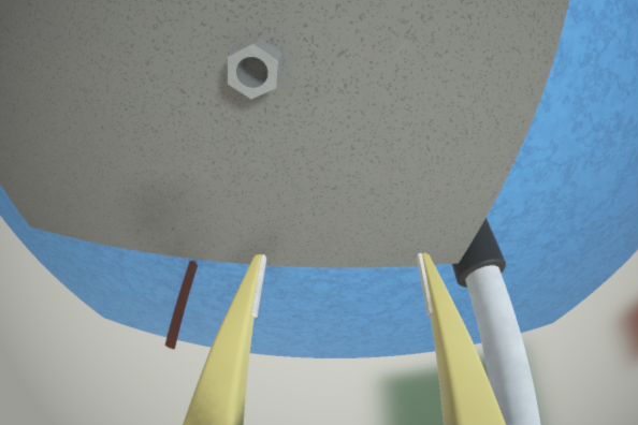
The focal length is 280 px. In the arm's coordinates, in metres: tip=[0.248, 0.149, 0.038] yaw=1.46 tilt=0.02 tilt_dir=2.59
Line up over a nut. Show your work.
Nut: pixel (249, 82)
Spot straight below the gripper: (339, 123)
Error right in the image ≈ -0.070 m
Error up in the image ≈ 0.047 m
Image right, in the arm's axes = (cos(yaw), sin(yaw)) = (cos(1.46), sin(1.46)) = (0.111, 0.994)
Image up, in the arm's axes = (-sin(yaw), cos(yaw)) = (-0.994, 0.111)
Move = error right · image right + error up · image up = -0.070 · (0.111, 0.994) + 0.047 · (-0.994, 0.111) = (-0.054, -0.064) m
Target = tip + move = (0.248, 0.149) + (-0.054, -0.064) = (0.194, 0.085) m
Length of the move = √((-0.054)² + (-0.064)²) = 0.084 m
Lined up before moving (within 0.02 m)? 0.084 ≥ 0.02, so no
